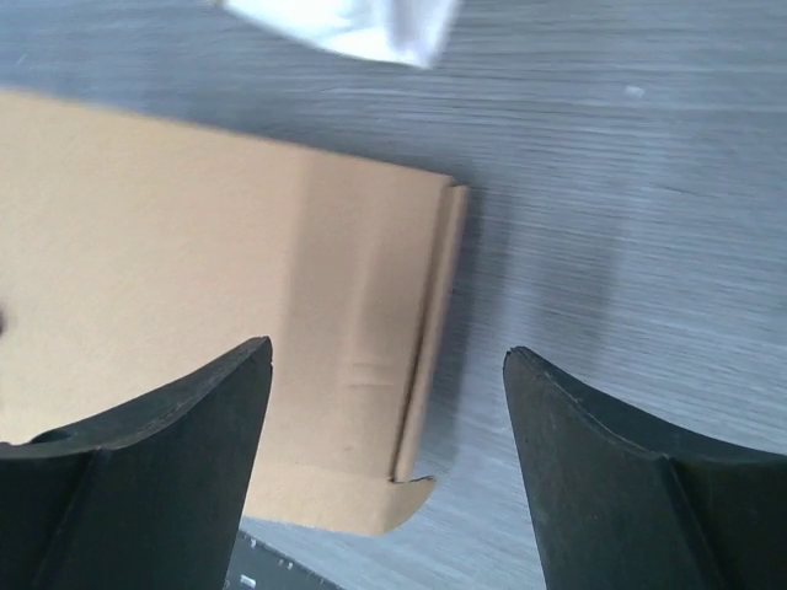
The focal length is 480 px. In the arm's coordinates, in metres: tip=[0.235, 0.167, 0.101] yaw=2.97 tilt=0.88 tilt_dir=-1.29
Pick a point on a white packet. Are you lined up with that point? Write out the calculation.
White packet: pixel (402, 31)
Where the gripper would land if lowered vertically: (478, 315)
Offset right in the image: about -0.032 m
Offset up in the image: about 0.130 m
Image right, in the arm's axes = (cos(yaw), sin(yaw)) = (cos(2.97), sin(2.97)) = (-0.985, 0.171)
Image up, in the arm's axes = (-sin(yaw), cos(yaw)) = (-0.171, -0.985)
Move = offset right * image right + offset up * image up = -0.032 * (-0.985, 0.171) + 0.130 * (-0.171, -0.985) = (0.009, -0.134) m
Target = tip + move = (0.235, 0.167) + (0.009, -0.134) = (0.244, 0.033) m
Length of the move = sqrt(0.009^2 + (-0.134)^2) = 0.134 m
Lined up (within 0.02 m)? 0.134 >= 0.02, so no
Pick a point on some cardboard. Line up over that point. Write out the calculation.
Cardboard: pixel (162, 242)
Where the gripper would land if lowered vertically: (478, 315)
Offset right in the image: about -0.126 m
Offset up in the image: about 0.034 m
Image right, in the arm's axes = (cos(yaw), sin(yaw)) = (cos(2.97), sin(2.97)) = (-0.985, 0.171)
Image up, in the arm's axes = (-sin(yaw), cos(yaw)) = (-0.171, -0.985)
Move = offset right * image right + offset up * image up = -0.126 * (-0.985, 0.171) + 0.034 * (-0.171, -0.985) = (0.118, -0.055) m
Target = tip + move = (0.235, 0.167) + (0.118, -0.055) = (0.353, 0.112) m
Length of the move = sqrt(0.118^2 + (-0.055)^2) = 0.130 m
Lined up already (within 0.02 m)? 0.130 >= 0.02, so no
